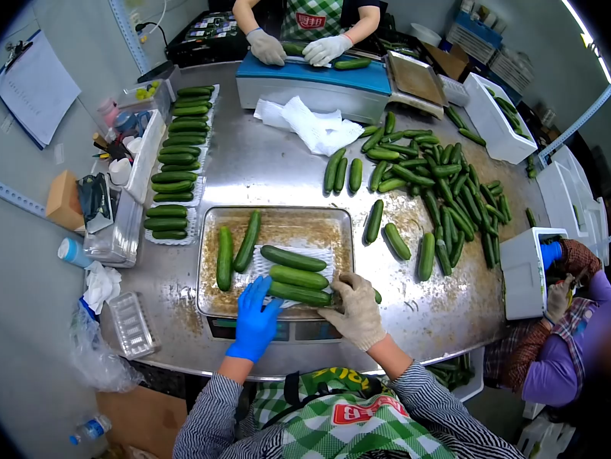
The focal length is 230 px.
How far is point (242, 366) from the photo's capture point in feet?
1.18

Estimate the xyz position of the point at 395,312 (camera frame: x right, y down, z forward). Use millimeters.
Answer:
(243, 222, 572)

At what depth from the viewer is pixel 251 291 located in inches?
16.22

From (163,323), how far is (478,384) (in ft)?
4.00

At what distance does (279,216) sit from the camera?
0.51m

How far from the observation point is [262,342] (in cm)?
38.1

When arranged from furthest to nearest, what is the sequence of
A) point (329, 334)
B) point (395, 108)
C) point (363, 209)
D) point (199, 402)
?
1. point (395, 108)
2. point (363, 209)
3. point (329, 334)
4. point (199, 402)

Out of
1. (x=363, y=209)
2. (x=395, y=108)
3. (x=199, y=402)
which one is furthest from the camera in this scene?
(x=395, y=108)

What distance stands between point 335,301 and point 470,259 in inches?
21.20

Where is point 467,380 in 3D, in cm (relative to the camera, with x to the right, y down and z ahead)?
(74.6, 68.4, 70.5)

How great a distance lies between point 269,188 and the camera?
65.4 centimetres

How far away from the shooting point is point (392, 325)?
1.842 feet

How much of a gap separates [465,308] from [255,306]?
0.65 m

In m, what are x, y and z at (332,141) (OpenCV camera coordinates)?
(0.087, -0.280, 0.711)

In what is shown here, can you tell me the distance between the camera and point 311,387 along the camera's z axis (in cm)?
39.5

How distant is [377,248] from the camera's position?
2.041 feet

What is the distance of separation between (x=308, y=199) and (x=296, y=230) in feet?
0.60

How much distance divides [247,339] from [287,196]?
406 millimetres

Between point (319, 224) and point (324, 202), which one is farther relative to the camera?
point (324, 202)

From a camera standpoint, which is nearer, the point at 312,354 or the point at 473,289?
the point at 312,354

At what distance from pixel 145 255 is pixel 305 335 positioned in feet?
1.67

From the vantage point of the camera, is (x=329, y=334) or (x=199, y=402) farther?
(x=329, y=334)

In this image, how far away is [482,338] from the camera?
0.56 meters
